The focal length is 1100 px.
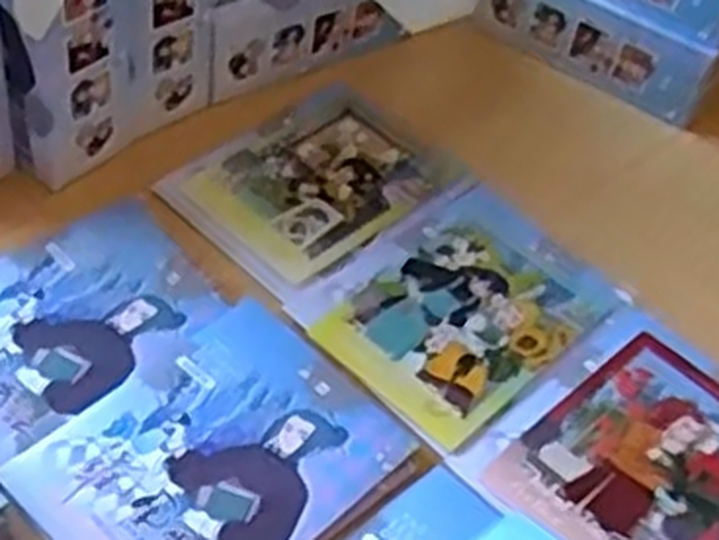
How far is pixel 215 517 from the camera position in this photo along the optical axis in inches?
17.24

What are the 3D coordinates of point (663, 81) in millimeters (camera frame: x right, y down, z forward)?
(176, -109, 646)

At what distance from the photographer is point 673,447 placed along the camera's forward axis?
49.5cm

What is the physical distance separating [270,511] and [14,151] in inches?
9.49

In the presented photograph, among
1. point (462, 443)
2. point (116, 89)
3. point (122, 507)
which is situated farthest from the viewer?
point (116, 89)

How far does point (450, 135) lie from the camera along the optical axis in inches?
24.93

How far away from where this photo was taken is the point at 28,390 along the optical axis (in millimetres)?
477

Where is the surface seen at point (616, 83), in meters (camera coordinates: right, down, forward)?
(0.153, -0.111, 0.665)

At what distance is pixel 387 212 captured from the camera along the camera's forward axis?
1.895 ft

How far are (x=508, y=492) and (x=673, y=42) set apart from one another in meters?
0.30

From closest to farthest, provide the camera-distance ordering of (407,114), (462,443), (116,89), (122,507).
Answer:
(122,507) < (462,443) < (116,89) < (407,114)

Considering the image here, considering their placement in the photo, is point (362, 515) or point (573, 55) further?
point (573, 55)

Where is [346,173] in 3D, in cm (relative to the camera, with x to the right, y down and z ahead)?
(-0.7, -5.2, 59.5)

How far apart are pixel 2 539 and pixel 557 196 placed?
345 millimetres

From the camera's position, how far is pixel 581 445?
19.34 inches

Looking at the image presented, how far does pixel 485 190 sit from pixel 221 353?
0.19m

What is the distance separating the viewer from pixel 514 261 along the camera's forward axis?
0.56 m

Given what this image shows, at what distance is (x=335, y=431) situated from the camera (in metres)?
0.47

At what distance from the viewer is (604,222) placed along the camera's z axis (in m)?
0.60

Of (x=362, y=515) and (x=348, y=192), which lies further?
(x=348, y=192)

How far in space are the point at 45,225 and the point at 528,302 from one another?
0.797 ft

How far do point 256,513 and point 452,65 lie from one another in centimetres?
33.5

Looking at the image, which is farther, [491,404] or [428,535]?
[491,404]
